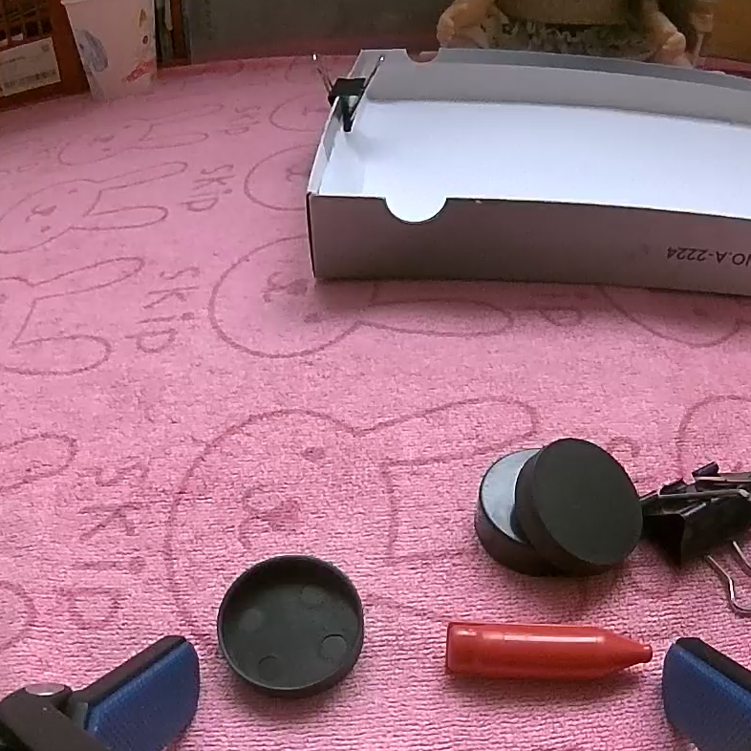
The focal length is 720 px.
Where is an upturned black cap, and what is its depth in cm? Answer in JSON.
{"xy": [289, 624], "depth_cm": 15.9}
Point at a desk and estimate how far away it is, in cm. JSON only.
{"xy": [10, 368], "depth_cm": 22.9}
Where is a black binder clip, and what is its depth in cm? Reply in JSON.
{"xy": [702, 511], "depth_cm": 16.7}
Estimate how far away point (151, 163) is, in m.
0.351
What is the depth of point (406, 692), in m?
0.153
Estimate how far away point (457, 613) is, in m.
0.166
